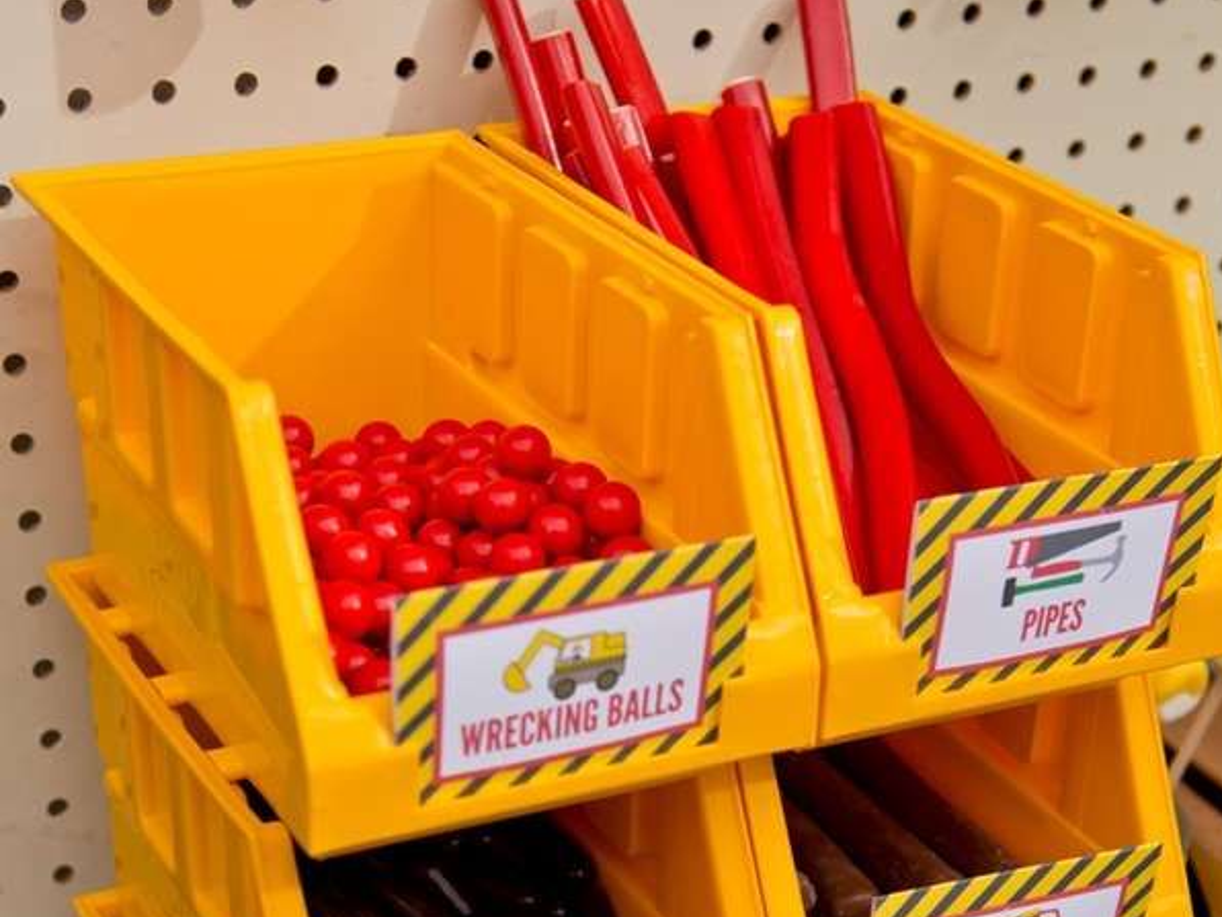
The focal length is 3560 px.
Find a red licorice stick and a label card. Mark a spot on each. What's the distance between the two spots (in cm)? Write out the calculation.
Red licorice stick: at (853, 355), depth ≈ 100.2 cm
Label card: at (571, 663), depth ≈ 87.1 cm
Difference across the image ≈ 12.0 cm
Depth difference = 100.2 − 87.1 = 13.1 cm
Total distance = √(difference across the image² + depth difference²) = √(12.0² + 13.1²) = 17.8 cm
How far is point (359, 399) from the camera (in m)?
1.077
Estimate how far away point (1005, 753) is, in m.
1.079
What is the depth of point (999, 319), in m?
1.038
